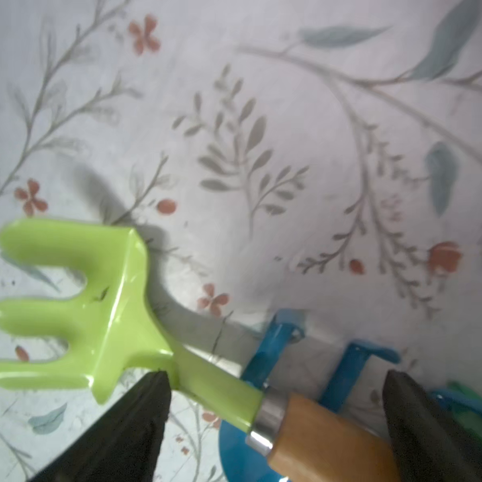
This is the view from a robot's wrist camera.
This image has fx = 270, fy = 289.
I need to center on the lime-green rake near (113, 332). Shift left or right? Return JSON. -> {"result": "left"}
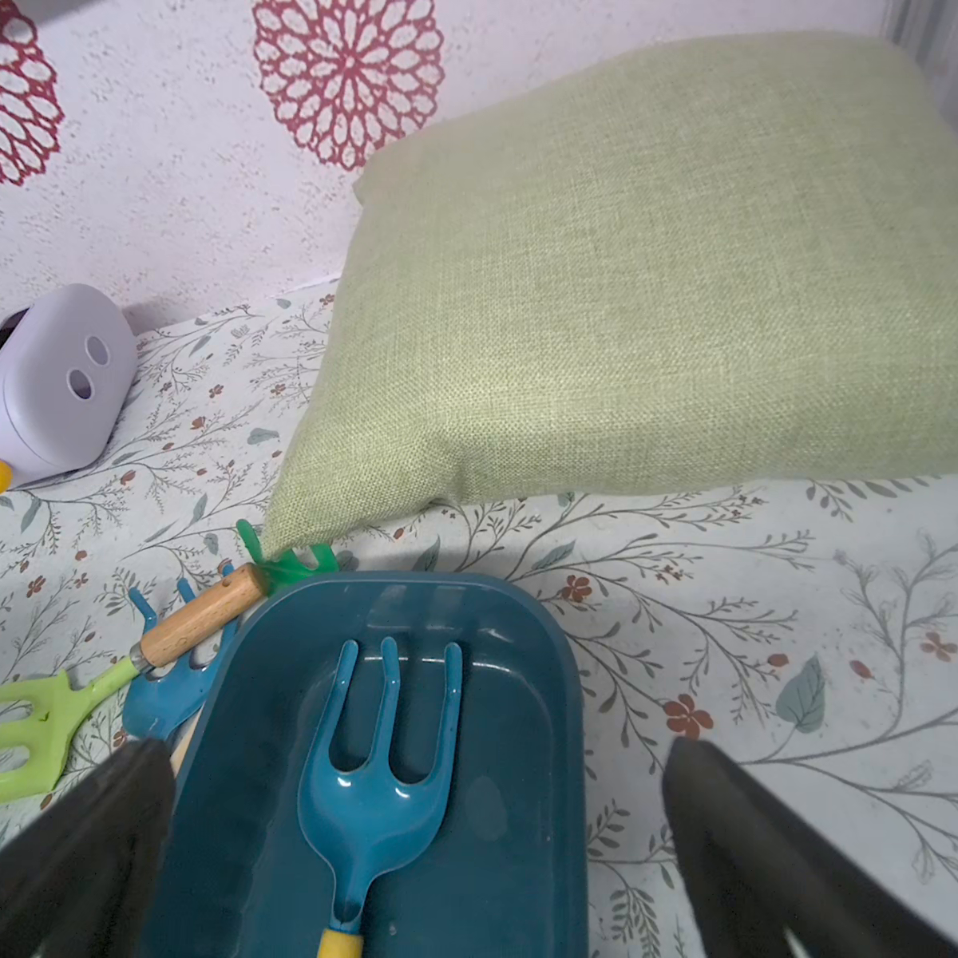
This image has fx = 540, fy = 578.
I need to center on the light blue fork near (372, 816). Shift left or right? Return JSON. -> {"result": "left"}
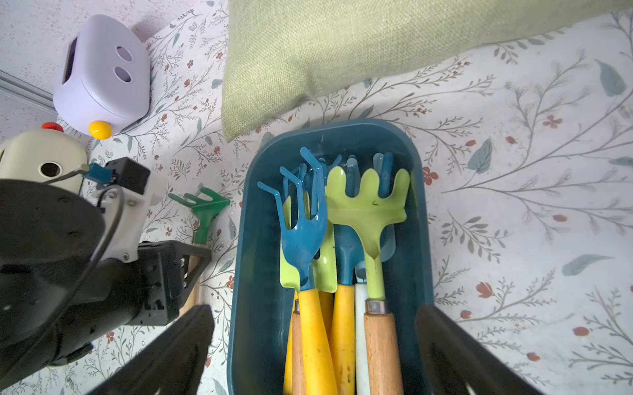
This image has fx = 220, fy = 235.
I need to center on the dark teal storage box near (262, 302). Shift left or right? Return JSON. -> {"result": "left"}
